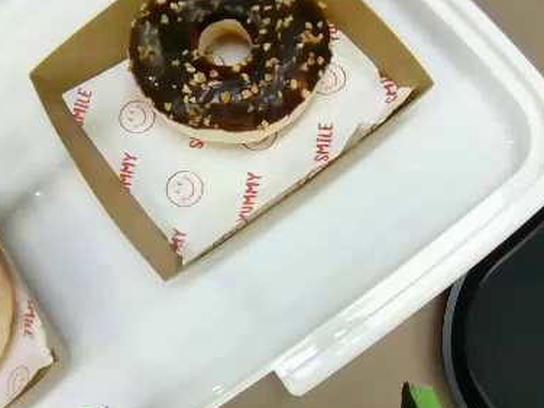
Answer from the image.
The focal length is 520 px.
Measure the straight-line distance from the surface at <115, 83> to the surface at <504, 125>.
~7.6 inches.

how far away is the surface at <504, 125> from the camera in this shot
~9.3 inches.

Give me the range from the camera to the surface at <462, 381>.
~8.6 inches.

Quick one: depth of the surface at <178, 201>?
~9.6 inches.

